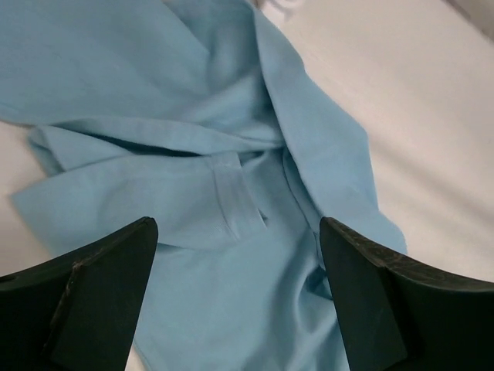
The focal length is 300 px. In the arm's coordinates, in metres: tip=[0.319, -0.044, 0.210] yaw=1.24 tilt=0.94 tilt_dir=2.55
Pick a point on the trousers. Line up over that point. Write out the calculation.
Trousers: at (231, 85)
Going straight down, the gripper lands at: (189, 207)
Gap right in the picture ≈ 0.048 m
Gap up in the picture ≈ 0.133 m
Picture right, in the arm's axes = (cos(yaw), sin(yaw)) = (cos(1.24), sin(1.24)) = (0.325, 0.946)
Picture up, in the arm's axes = (-sin(yaw), cos(yaw)) = (-0.946, 0.325)
Move = gap right · picture right + gap up · picture up = 0.048 · (0.325, 0.946) + 0.133 · (-0.946, 0.325) = (-0.110, 0.089) m
New position = tip + move = (0.319, -0.044) + (-0.110, 0.089) = (0.209, 0.045) m
Length of the move = √((-0.110)² + 0.089²) = 0.141 m
Lined up before moving (within 0.02 m)? 0.141 ≥ 0.02, so no
